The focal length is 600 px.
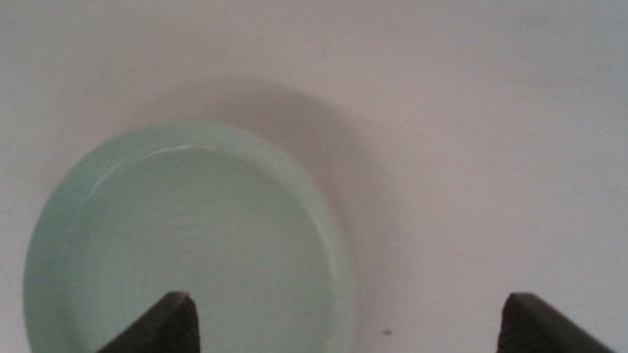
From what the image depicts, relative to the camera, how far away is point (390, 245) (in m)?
0.303

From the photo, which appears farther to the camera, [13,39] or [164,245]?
[13,39]

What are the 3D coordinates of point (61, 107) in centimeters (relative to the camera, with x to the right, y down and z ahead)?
(-15.1, -4.1, 35.8)

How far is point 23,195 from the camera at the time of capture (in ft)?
1.195

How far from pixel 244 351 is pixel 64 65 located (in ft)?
0.651

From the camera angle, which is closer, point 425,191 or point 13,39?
point 425,191

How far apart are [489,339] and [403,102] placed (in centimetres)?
12.4

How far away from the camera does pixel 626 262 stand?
0.280 meters

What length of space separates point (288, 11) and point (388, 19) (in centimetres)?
5.5

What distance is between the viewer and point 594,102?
11.24 inches

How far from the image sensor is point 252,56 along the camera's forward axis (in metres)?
0.326

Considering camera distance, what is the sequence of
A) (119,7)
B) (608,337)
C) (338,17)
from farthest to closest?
(119,7) > (338,17) > (608,337)

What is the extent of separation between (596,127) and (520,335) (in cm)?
21.2

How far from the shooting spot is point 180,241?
13.02 inches

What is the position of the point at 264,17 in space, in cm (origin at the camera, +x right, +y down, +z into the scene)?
(-2.7, -8.6, 32.6)

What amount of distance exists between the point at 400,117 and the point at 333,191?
0.052m

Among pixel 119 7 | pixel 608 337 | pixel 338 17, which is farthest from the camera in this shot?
pixel 119 7

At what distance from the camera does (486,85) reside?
0.297 metres

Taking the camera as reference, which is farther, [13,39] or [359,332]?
[13,39]

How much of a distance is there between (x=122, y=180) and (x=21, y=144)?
0.082m

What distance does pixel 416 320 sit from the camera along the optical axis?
29.9 cm

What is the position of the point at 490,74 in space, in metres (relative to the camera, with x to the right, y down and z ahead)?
(0.087, -0.050, 0.297)

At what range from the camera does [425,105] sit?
0.996 feet
